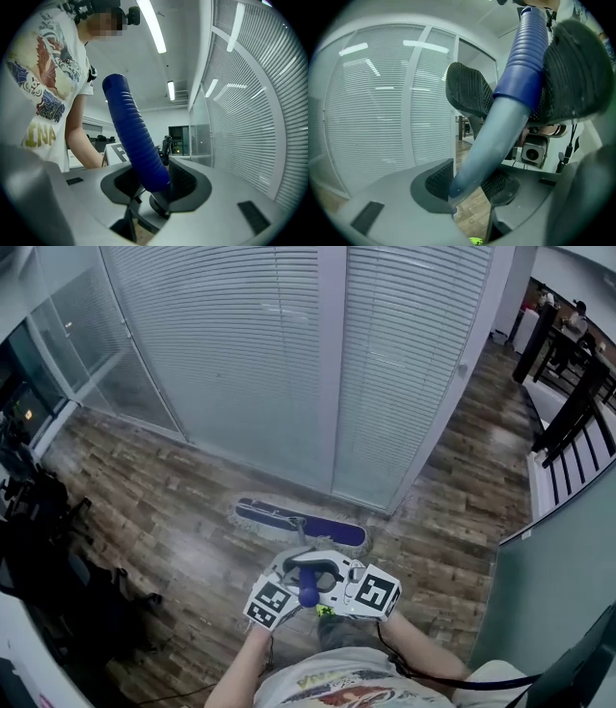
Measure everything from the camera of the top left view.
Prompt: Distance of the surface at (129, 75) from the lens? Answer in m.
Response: around 2.939 m

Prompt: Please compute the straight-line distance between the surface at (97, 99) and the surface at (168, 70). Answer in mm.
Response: around 4966 mm

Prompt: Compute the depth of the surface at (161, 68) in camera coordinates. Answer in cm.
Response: around 267.0 cm

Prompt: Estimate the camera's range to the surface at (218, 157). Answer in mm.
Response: around 1019 mm

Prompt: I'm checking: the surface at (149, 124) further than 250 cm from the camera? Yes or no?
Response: yes

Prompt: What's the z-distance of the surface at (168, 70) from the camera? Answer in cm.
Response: around 284.9 cm

